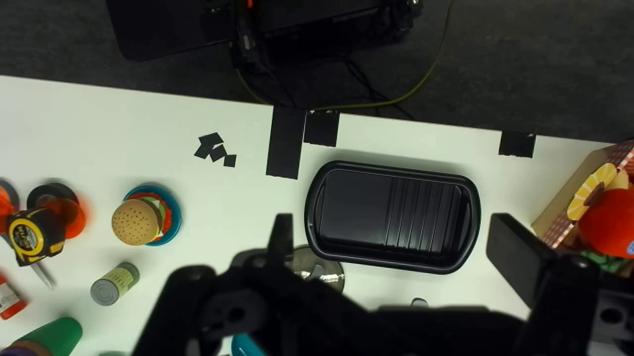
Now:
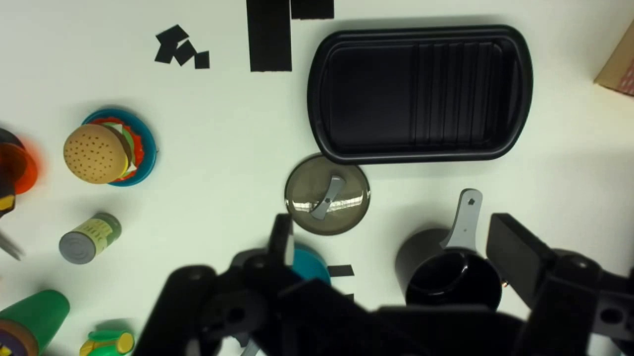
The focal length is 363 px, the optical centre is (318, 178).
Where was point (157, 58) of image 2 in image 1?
[196, 153]
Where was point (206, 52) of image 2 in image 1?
[234, 155]
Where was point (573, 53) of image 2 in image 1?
[516, 202]
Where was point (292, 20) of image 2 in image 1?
[303, 143]
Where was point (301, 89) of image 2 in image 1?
[302, 195]
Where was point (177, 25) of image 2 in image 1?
[216, 133]
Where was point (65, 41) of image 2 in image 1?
[129, 131]
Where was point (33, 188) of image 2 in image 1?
[79, 235]
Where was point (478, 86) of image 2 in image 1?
[439, 215]
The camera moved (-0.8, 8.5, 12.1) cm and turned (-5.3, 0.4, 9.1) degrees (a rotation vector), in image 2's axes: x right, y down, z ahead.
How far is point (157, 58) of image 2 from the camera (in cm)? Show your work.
In image 1: (196, 153)
Lens distortion: small
With the camera's turn undone = (196, 153) rotated by (5.3, -0.4, -9.1) degrees = (187, 139)
Parallax in y = 139 - 58 = 81 px
Pixels from centre = 139 - 178 = -39 px
Depth = (focal length * move down - pixels from centre * move ahead) / parallax = (363 * 8.5 - (-39) * 12.1) / 81 = (3085.5 - (-471.9)) / 81 = 3557.4 / 81 = 43.9 cm
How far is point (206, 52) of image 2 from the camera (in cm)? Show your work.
In image 1: (234, 155)
Lens distortion: small
With the camera's turn undone = (234, 155) rotated by (5.3, -0.4, -9.1) degrees = (225, 135)
Parallax in y = 135 - 52 = 83 px
Pixels from centre = 135 - 178 = -43 px
Depth = (focal length * move down - pixels from centre * move ahead) / parallax = (363 * 8.5 - (-43) * 12.1) / 83 = (3085.5 - (-520.3)) / 83 = 3605.8 / 83 = 43.4 cm
